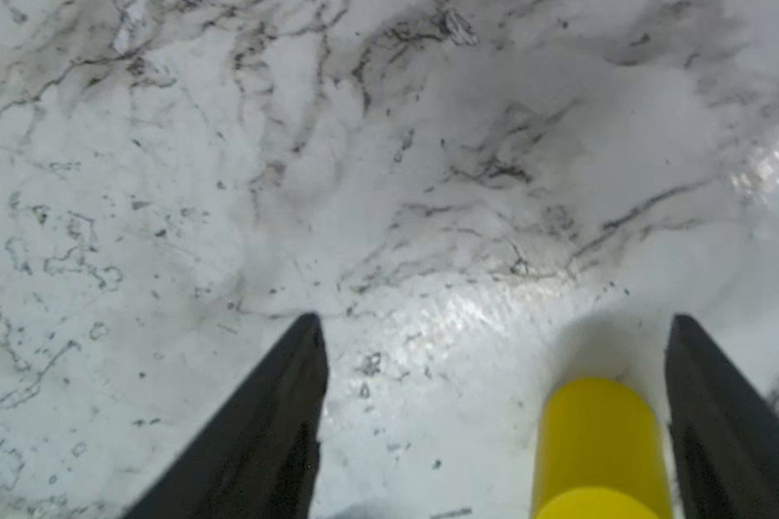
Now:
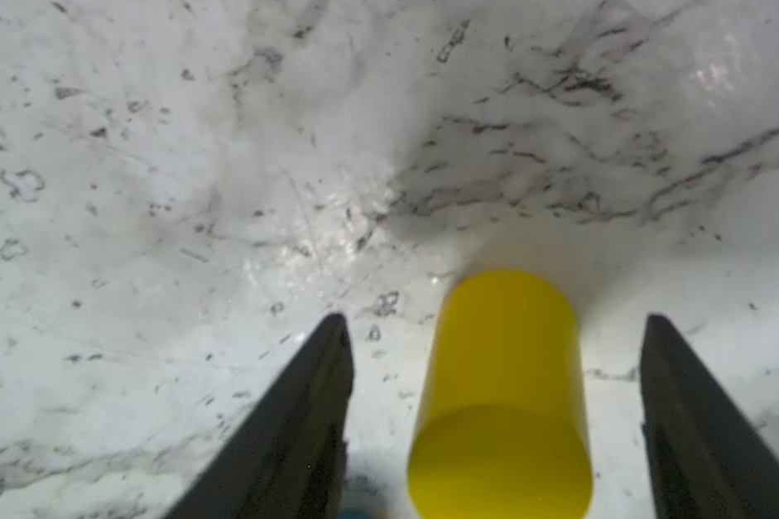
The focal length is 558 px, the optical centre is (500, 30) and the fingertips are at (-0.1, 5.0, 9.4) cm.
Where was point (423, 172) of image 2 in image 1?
[391, 249]
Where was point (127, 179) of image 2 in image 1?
[179, 269]
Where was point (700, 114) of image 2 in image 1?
[594, 189]
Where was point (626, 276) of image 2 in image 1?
[558, 331]
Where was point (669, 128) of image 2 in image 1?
[572, 202]
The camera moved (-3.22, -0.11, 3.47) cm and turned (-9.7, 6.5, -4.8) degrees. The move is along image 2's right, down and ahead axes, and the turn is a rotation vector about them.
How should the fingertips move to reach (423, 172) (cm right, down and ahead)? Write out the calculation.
Same point in image 1: (391, 249)
Lens distortion: small
With the camera's turn undone = (391, 249) rotated by (9.7, -6.5, 4.8) degrees = (317, 139)
Shift in x = 317 - 423 = -106 px
Pixels from centre = 317 - 500 = -183 px
Depth = (focal length · move right - pixels from centre · move ahead) / shift = (558 · (-3.22) - (-183) · 3.47) / (-106) = (-1796.76 - (-635.01)) / (-106) = -1161.75 / (-106) = 11.0 cm
Right of the camera ≈ -1.5 cm
Down from the camera ≈ 2.6 cm
Offset = (right, down, depth) - fingertips = (-1.5, 2.6, 11.0) - (-0.1, 5.0, 9.4) = (-1.4, -2.4, 1.6) cm
Between the fingers? no
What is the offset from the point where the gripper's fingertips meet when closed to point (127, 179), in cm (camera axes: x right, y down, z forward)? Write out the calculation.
Same point in image 1: (179, 269)
Lens distortion: small
With the camera's turn undone = (179, 269) rotated by (9.7, -6.5, 4.8) degrees = (93, 147)
Shift in x = 93 - 127 = -34 px
Pixels from centre = 93 - 500 = -407 px
Depth = (focal length · move right - pixels from centre · move ahead) / shift = (558 · (-3.22) - (-407) · 3.47) / (-34) = (-1796.76 - (-1412.29)) / (-34) = -384.47 / (-34) = 11.3 cm
Right of the camera ≈ -7.6 cm
Down from the camera ≈ 2.8 cm
Offset = (right, down, depth) - fingertips = (-7.6, 2.8, 11.3) - (-0.1, 5.0, 9.4) = (-7.5, -2.2, 1.9) cm
Between the fingers? no
